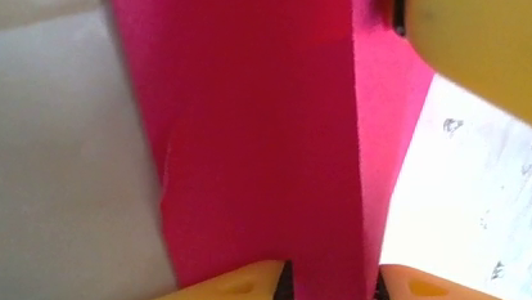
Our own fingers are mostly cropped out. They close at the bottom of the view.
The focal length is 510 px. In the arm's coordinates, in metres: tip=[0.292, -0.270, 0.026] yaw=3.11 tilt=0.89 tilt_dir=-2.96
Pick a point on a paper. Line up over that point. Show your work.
Paper: pixel (249, 46)
Where the gripper would land: (333, 287)
Gap right in the image ≈ -0.012 m
Gap up in the image ≈ 0.047 m
Image right, in the arm's axes = (cos(yaw), sin(yaw)) = (cos(3.11), sin(3.11)) = (-1.000, 0.032)
Image up, in the arm's axes = (-sin(yaw), cos(yaw)) = (-0.032, -1.000)
Move = gap right * image right + gap up * image up = -0.012 * (-1.000, 0.032) + 0.047 * (-0.032, -1.000) = (0.010, -0.047) m
New position = tip + move = (0.292, -0.270) + (0.010, -0.047) = (0.302, -0.317) m
Distance to move = sqrt(0.010^2 + (-0.047)^2) = 0.048 m
Already lined up (within 0.02 m)? 0.048 >= 0.02, so no
